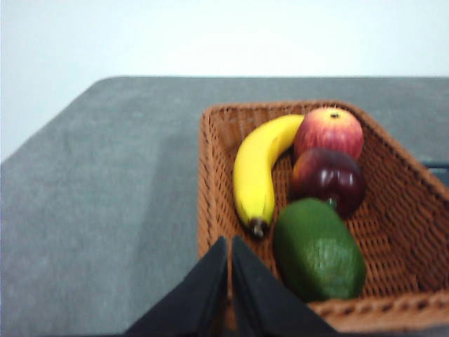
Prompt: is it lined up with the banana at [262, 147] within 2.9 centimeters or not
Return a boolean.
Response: False

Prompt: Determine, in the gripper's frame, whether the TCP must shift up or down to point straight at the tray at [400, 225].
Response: Down

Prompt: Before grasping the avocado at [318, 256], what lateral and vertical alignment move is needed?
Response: Right 5.6 centimeters, down 5.4 centimeters

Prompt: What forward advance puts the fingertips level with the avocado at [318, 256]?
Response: ~6.7 centimeters

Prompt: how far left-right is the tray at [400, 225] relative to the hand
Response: Right 14.3 centimeters

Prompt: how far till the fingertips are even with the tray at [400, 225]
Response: ~13.2 centimeters

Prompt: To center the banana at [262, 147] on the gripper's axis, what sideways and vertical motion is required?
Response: Right 3.3 centimeters, down 2.3 centimeters

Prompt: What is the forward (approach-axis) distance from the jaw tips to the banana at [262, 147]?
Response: ~21.0 centimeters

